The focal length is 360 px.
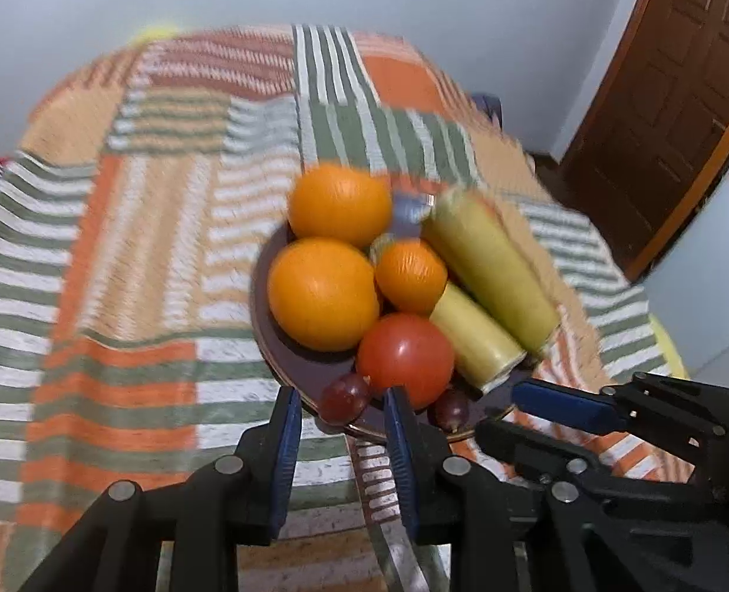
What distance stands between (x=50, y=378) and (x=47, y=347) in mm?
27

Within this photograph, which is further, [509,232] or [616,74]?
[616,74]

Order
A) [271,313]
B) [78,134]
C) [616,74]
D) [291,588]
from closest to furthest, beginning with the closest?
[291,588] → [271,313] → [78,134] → [616,74]

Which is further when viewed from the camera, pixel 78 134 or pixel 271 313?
pixel 78 134

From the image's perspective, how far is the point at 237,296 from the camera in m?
0.206

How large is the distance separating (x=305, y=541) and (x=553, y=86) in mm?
2107

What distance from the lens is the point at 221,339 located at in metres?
0.187

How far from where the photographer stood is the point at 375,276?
0.626ft

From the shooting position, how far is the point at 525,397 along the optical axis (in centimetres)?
15.5

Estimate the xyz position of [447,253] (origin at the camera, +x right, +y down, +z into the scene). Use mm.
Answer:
(47, -24, 199)

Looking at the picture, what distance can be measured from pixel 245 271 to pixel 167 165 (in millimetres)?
148

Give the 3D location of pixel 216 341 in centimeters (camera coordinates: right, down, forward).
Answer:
(-8.0, 2.4, 18.5)

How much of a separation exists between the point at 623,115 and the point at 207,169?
6.827ft

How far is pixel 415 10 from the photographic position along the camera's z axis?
101.3 cm

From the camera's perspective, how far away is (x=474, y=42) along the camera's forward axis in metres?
1.188

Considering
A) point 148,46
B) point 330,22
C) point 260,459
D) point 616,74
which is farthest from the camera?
point 616,74

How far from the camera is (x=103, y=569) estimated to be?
3.7 centimetres

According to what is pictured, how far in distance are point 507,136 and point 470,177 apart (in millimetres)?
181

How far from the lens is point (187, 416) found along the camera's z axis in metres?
0.159

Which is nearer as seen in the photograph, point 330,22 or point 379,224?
point 379,224

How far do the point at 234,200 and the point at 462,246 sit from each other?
17.4 cm

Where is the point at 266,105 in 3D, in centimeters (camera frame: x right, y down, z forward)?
(-10.4, -20.9, 34.6)

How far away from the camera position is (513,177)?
430mm
